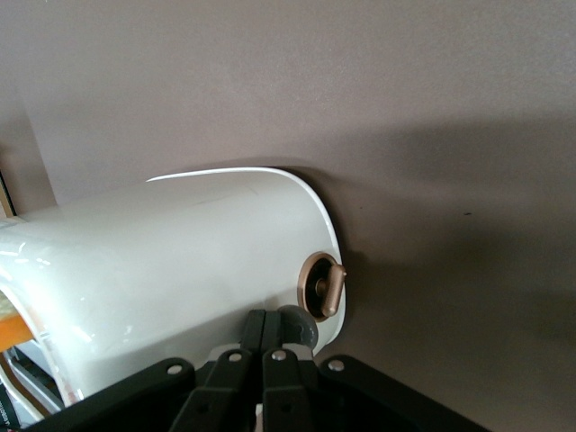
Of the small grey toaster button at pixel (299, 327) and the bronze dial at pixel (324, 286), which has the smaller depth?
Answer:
Going with the small grey toaster button.
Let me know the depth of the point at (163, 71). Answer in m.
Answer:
Close to 0.290 meters.
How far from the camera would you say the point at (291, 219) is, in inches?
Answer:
Looks like 7.4 inches.
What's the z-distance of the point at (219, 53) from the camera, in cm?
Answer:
About 24.6 centimeters.
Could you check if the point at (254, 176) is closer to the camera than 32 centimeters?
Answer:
Yes.
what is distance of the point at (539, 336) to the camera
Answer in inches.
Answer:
I'd say 6.6 inches.
